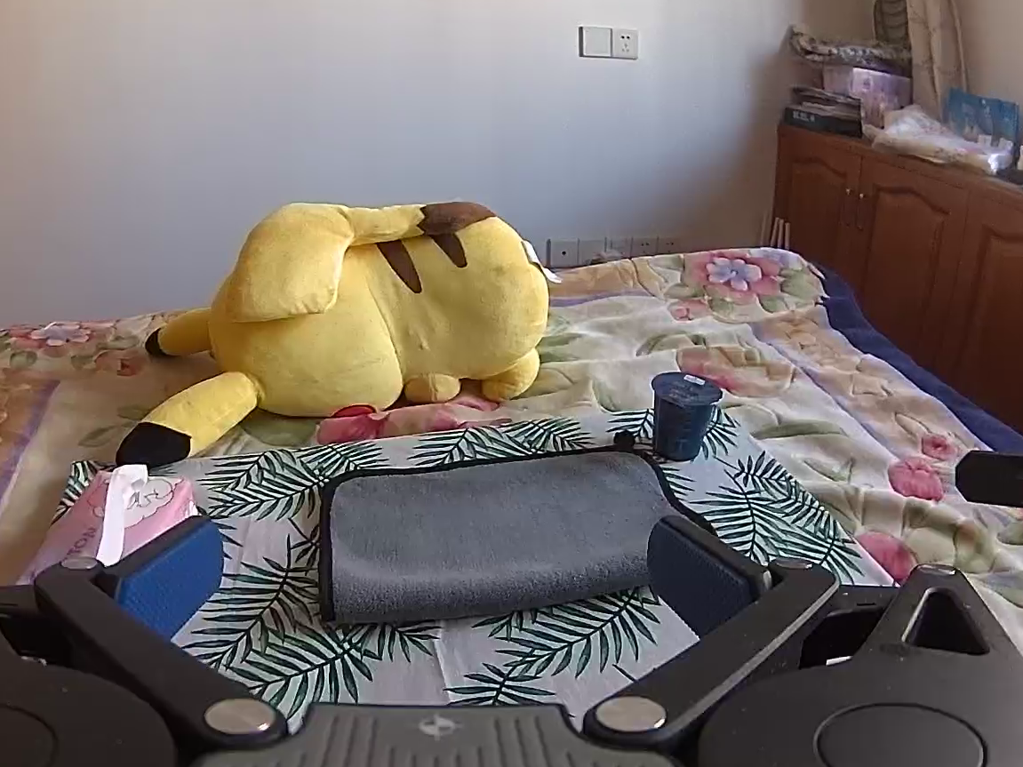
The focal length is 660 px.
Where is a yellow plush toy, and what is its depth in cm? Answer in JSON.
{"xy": [363, 314], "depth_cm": 69.2}
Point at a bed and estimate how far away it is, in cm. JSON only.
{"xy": [835, 376], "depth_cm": 76.5}
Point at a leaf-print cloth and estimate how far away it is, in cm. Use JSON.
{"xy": [275, 643], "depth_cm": 40.7}
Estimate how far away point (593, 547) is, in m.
0.463
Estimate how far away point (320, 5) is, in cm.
141.6
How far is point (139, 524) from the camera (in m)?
0.431
